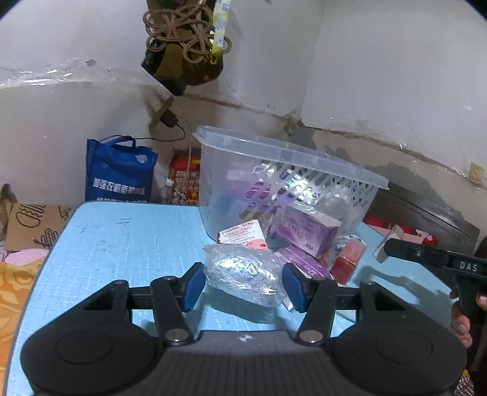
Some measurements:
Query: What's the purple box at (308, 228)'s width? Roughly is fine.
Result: Something like 4cm.
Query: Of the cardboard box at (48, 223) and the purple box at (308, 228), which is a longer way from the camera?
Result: The cardboard box is farther.
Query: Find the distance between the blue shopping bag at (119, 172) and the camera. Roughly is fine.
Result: About 67cm from the camera.
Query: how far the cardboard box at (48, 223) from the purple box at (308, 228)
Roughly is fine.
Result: Best guess: 86cm.
